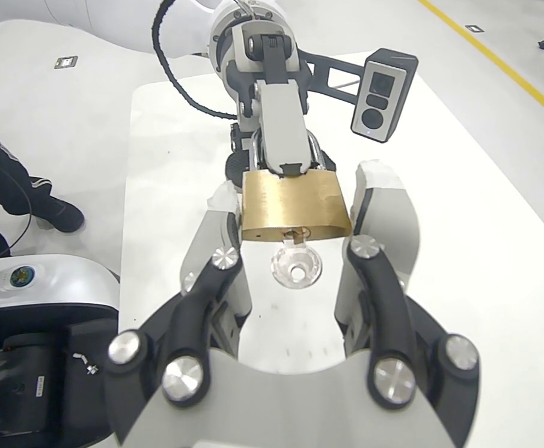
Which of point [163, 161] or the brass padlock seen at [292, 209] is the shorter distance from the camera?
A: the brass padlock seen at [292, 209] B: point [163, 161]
A

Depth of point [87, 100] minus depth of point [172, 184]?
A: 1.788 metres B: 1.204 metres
B

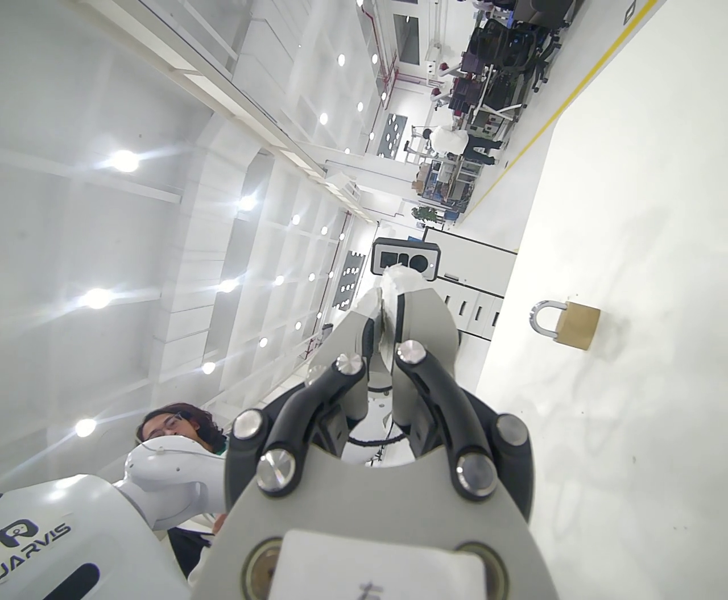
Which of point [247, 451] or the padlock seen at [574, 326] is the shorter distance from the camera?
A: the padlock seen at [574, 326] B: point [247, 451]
B

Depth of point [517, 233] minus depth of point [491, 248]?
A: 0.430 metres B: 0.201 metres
A

